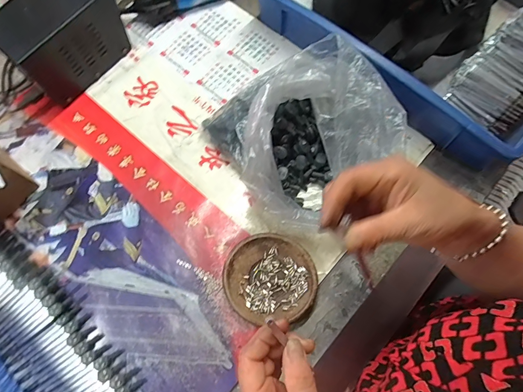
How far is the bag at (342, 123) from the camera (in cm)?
43.3
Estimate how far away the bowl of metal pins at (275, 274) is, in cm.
42.3
